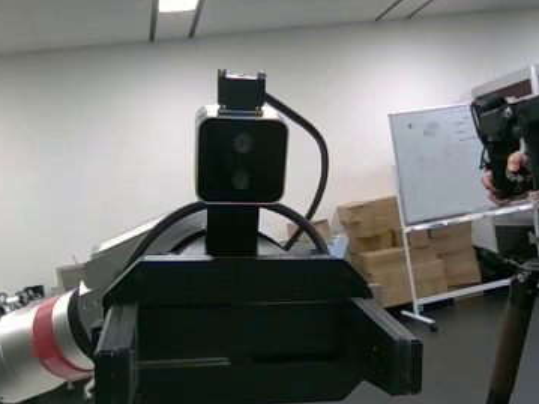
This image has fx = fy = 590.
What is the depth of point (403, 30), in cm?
564.5
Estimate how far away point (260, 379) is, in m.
0.250
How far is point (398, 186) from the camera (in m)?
4.765
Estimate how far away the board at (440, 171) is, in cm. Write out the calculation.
True size ≈ 88.2 cm
Edge pixels: (430, 109), (448, 215)
Size in the image = √((448 − 430)² + (215 − 109)²) = 108 px
Depth = focal length × true size ÷ size in the image = 590 × 88.2 ÷ 108 = 481.8 cm
